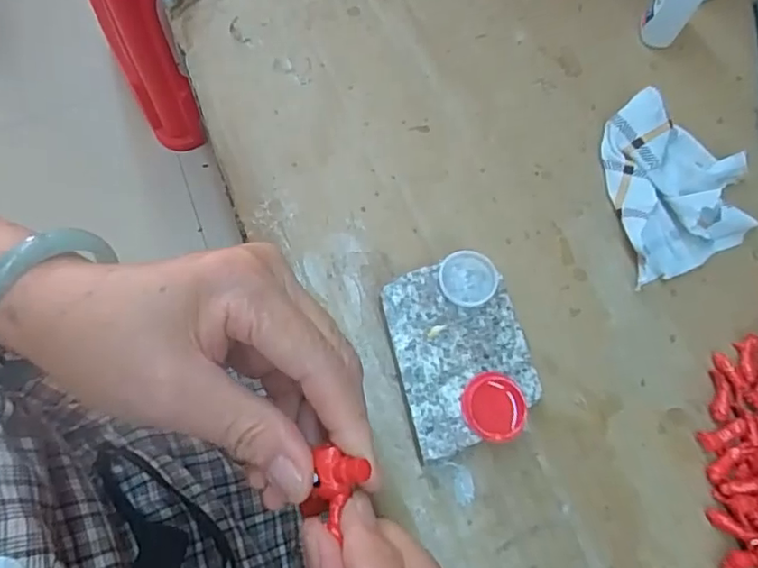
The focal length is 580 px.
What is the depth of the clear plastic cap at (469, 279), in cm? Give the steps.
Endpoints: (437, 279), (501, 279)
True size ≈ 3.1 cm
Size in the image = 501 - 437 = 64 px
Depth = focal length * true size / size in the image = 580 * 3.1 / 64 = 28.1 cm
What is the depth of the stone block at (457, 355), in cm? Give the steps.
Endpoints: (429, 265), (474, 445)
True size ≈ 8.8 cm
Size in the image = sqrt((474 - 429)^2 + (445 - 265)^2) = 186 px
Depth = focal length * true size / size in the image = 580 * 8.8 / 186 = 27.4 cm
